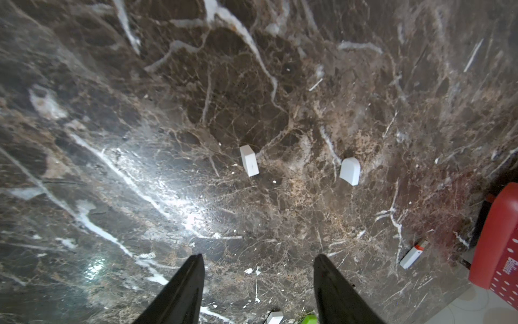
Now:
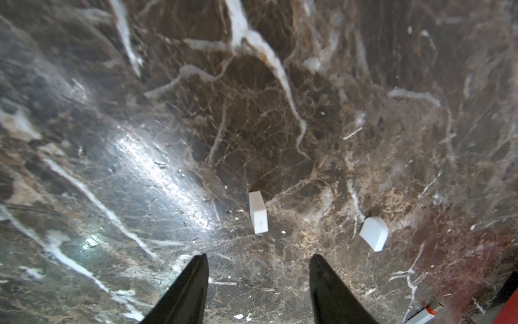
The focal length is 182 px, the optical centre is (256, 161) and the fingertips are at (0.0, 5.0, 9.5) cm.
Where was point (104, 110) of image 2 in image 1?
[114, 86]
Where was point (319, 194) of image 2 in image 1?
[298, 142]
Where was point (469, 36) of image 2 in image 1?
out of view
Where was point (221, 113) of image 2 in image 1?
[207, 78]
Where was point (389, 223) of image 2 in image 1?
[363, 164]
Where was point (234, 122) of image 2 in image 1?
[219, 85]
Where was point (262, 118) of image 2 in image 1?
[241, 79]
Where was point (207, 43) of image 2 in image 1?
[188, 21]
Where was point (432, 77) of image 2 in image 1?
[370, 29]
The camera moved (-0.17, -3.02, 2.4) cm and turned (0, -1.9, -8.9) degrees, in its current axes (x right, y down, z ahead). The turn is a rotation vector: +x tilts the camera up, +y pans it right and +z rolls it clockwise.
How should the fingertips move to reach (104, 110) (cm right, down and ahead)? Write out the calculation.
Match in image 1: (114, 86)
Lens distortion: small
Without the rotation = (114, 86) rotated by (0, 1.9, 8.9) degrees = (136, 68)
Shift in y = 68 − 110 = -42 px
Pixels from centre = 68 − 161 = -93 px
Depth = (focal length × move down − pixels from centre × move ahead) / shift = (182 × (-3.02) − (-93) × 2.4) / (-42) = (-549.64 − (-223.2)) / (-42) = -326.44 / (-42) = 7.8 cm
Right of the camera = (x − centre x) × depth / focal length = (104 − 256) × 7.8 / 182 = -6.5 cm
Down from the camera = (y − centre y) × depth / focal length = (110 − 161) × 7.8 / 182 = -2.2 cm
Offset = (right, down, depth) − fingertips = (-6.5, -2.2, 7.8) − (0.0, 5.0, 9.5) = (-6.5, -7.2, -1.7) cm
Would the fingertips close on that exact spot? no
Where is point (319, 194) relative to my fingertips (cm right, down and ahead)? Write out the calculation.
Match in image 1: (298, 142)
Lens distortion: small, but non-square pixels can throw off triangulation
Depth ≈ 12.7 cm
Right of the camera ≈ 4.4 cm
Down from the camera ≈ 2.1 cm
Offset = (right, down, depth) − fingertips = (4.4, 2.1, 12.7) − (0.0, 5.0, 9.5) = (4.4, -2.9, 3.2) cm
Would the fingertips close on that exact spot? no
